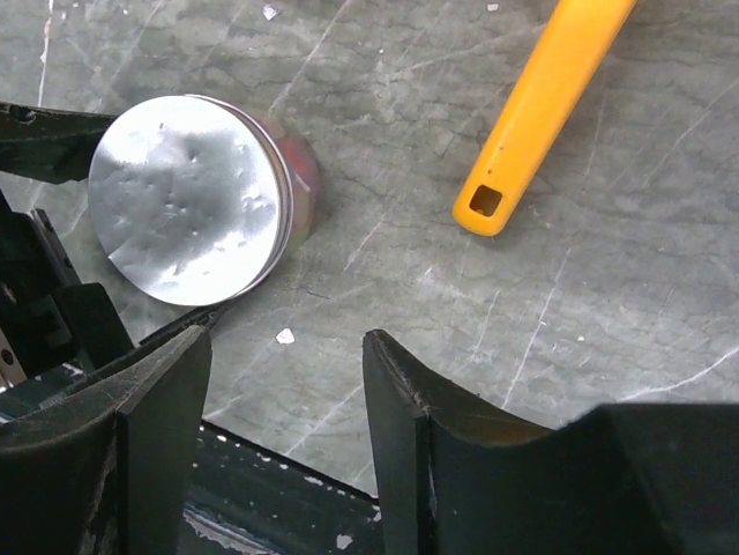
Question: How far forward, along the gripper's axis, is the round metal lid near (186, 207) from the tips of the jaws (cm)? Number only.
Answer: 6.3

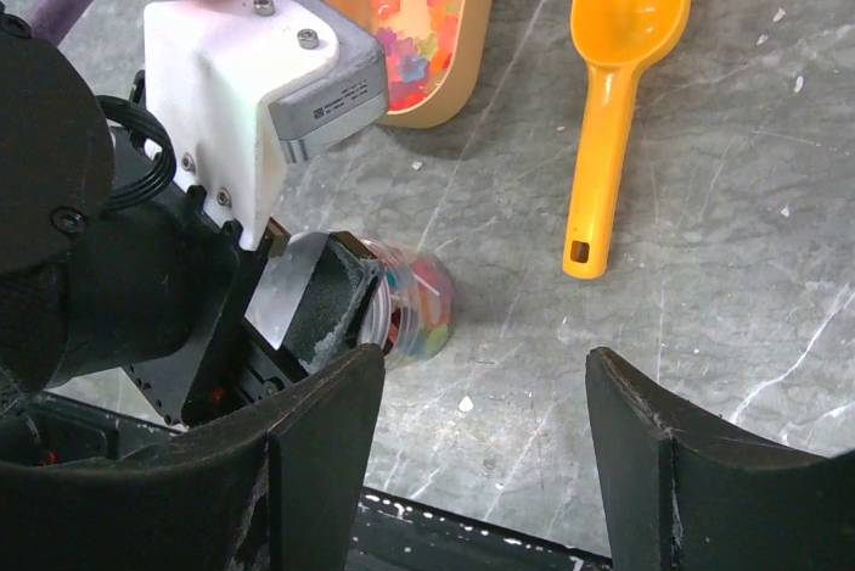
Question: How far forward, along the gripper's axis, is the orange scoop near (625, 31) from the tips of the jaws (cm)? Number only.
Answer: 19.3

